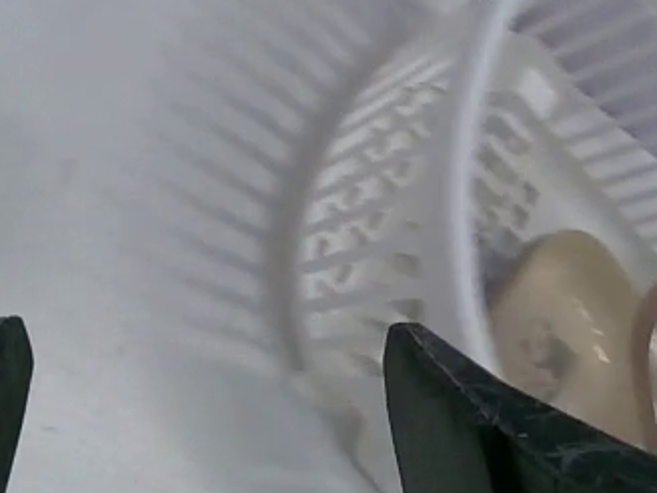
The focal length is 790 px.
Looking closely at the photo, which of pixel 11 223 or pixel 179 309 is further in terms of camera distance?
pixel 179 309

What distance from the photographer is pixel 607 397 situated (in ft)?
1.776

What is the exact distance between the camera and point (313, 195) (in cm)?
44.8

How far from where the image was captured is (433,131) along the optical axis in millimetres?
334

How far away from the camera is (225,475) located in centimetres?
41.1

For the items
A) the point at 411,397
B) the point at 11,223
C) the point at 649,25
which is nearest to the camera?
the point at 411,397

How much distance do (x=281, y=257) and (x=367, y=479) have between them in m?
0.140

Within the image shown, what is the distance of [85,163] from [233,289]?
10.6 cm

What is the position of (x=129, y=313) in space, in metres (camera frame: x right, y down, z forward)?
(-0.102, 0.034, 0.394)

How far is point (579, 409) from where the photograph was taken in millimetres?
533

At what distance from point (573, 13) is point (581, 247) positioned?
0.145 meters

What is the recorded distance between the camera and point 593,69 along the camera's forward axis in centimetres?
52.0

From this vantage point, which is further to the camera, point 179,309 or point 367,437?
point 367,437

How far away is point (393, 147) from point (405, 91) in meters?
0.039

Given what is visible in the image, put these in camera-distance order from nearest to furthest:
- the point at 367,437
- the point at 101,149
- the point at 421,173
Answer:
the point at 421,173, the point at 101,149, the point at 367,437

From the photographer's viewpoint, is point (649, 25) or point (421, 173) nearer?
point (421, 173)

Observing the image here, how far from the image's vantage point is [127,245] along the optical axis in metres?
0.399

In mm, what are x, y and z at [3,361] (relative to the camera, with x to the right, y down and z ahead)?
(-56, 20, 131)

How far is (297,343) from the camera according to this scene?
45.2cm

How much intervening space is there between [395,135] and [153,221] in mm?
133

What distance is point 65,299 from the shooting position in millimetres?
374

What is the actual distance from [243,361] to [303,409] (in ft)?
0.155

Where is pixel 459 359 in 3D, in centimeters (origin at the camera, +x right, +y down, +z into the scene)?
(2.0, 1.7, 12.3)
